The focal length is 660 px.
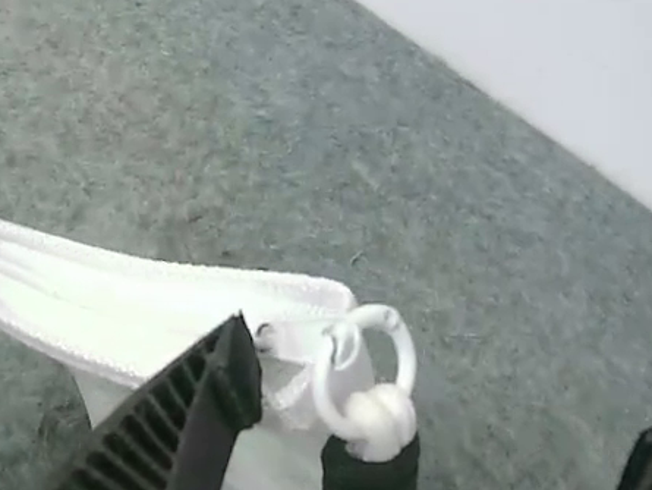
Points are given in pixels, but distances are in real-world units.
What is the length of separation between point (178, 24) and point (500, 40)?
17.2 centimetres

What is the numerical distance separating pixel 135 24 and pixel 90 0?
0.02 meters

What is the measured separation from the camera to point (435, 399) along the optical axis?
27.3cm

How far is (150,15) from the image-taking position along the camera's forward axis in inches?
12.35

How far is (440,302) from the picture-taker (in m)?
0.29

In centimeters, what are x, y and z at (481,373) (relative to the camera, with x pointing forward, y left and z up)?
(28.0, -6.5, -5.4)

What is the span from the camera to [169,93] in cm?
30.0

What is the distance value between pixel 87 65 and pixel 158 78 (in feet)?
0.10

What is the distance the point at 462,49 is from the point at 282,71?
0.11 m

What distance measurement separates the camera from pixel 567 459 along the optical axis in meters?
0.28

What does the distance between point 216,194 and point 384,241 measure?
0.08 metres

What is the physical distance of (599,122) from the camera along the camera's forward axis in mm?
364

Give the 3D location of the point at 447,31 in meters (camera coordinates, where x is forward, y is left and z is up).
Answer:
(0.364, -0.065, 0.115)

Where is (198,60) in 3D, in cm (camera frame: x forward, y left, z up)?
(31.0, 6.0, 8.6)

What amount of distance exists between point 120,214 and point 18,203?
0.136ft

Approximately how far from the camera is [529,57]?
36.5cm

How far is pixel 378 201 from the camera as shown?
0.30 metres

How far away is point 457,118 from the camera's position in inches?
12.91
